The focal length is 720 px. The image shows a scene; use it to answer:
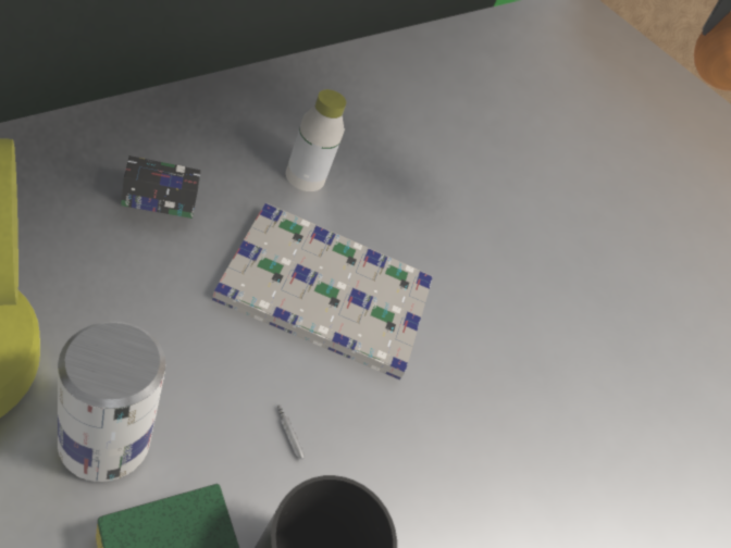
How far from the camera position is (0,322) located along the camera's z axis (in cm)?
56.4

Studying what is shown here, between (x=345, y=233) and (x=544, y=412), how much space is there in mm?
281

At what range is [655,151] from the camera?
1109 mm

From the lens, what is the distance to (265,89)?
900 mm

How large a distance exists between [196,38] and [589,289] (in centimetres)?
66.5

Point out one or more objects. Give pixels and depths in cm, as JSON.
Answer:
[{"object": "book", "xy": [326, 290], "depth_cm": 71.0}, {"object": "box", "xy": [160, 187], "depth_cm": 69.8}, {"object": "plug", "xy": [292, 434], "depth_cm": 61.1}, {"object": "can", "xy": [108, 399], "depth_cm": 45.9}]

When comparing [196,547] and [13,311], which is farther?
[13,311]

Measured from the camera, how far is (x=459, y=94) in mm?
1034

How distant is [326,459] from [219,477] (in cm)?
9.1

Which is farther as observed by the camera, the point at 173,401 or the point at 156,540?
the point at 173,401

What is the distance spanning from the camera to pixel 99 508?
0.54m

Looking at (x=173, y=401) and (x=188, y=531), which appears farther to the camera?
(x=173, y=401)

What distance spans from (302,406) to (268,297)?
0.11m

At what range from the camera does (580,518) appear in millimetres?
655

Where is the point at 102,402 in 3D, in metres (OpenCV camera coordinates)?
(-0.164, 0.081, 0.458)

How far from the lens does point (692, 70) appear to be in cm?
132.9

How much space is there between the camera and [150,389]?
0.47 m

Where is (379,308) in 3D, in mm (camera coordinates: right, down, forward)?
(14, 34, 716)
